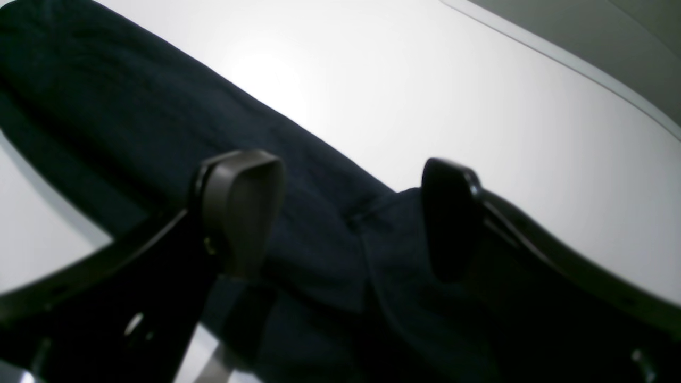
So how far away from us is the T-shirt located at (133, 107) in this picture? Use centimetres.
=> Around 20.4 cm
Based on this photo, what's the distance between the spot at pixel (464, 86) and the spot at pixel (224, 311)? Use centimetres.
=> Around 37.6 cm
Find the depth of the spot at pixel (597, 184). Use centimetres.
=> Around 33.9 cm
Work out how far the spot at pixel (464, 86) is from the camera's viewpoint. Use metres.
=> Around 0.382 m
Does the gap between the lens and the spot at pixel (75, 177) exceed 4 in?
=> Yes
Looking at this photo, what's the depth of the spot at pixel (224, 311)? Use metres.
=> Around 0.166 m
